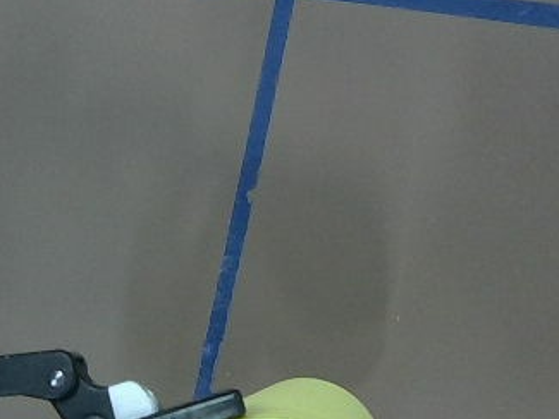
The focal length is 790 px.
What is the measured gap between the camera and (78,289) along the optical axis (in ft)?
1.424

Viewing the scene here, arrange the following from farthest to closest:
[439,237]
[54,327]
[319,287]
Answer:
[54,327] > [319,287] > [439,237]

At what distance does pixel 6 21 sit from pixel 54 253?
13.6 centimetres

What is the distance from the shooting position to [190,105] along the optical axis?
40.1cm

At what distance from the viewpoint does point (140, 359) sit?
42.1cm

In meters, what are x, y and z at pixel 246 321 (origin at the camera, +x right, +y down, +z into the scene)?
(-0.016, 0.056, 0.396)

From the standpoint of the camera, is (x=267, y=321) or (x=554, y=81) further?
(x=267, y=321)

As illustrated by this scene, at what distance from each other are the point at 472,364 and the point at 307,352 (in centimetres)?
7.7

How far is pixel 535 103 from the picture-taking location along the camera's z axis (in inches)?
13.35

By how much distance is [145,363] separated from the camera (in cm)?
42.0

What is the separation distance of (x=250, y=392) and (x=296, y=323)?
1.72 inches

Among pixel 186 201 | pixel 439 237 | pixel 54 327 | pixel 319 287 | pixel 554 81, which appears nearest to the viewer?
pixel 554 81

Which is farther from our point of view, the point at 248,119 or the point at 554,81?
the point at 248,119

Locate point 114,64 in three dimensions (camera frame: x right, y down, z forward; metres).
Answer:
(-0.088, -0.078, 0.417)

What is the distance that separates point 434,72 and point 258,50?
0.086 m

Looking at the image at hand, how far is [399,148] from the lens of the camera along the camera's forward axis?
36.2 cm

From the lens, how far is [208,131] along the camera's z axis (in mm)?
398

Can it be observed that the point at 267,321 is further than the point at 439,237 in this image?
Yes

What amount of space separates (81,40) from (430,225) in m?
0.212

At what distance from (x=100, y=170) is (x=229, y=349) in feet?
0.387

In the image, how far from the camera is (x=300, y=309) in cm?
38.5

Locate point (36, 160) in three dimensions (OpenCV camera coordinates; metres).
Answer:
(-0.137, -0.028, 0.440)

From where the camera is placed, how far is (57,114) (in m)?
0.433
